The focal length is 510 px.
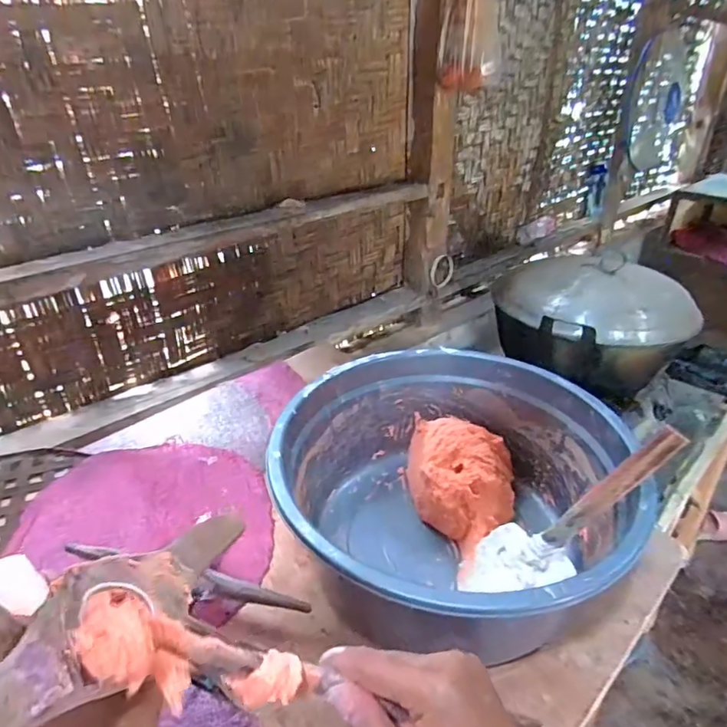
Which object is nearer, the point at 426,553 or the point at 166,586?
the point at 166,586

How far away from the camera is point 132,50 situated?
2.774 ft

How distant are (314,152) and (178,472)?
742 millimetres

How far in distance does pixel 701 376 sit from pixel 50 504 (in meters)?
2.56

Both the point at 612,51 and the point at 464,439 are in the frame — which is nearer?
the point at 464,439

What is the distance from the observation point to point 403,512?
2.327 feet

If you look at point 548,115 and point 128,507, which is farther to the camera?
point 548,115

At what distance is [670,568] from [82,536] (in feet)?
2.43

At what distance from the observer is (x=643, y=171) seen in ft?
7.27

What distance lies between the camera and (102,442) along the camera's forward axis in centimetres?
81.7

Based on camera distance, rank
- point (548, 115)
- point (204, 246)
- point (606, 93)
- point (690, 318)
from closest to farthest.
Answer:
point (204, 246) → point (690, 318) → point (548, 115) → point (606, 93)

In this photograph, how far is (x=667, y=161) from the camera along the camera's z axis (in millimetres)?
2248

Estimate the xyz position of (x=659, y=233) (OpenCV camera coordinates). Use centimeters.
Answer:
(120.9, -53.0, 206.0)

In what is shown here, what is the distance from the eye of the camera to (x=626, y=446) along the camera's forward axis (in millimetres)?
570

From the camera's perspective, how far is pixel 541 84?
1.50m

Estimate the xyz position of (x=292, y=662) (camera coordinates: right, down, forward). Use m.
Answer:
(-0.037, 0.154, 0.260)

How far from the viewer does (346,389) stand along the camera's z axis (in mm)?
716

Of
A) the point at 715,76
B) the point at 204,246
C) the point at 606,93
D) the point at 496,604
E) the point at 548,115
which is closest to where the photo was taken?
the point at 496,604

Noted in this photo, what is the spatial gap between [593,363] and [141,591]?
0.98 meters

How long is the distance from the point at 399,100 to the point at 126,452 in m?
0.96

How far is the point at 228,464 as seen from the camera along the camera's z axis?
78.5cm

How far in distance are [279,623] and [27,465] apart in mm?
480

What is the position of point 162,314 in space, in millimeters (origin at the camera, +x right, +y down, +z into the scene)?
(-390, -95, 982)
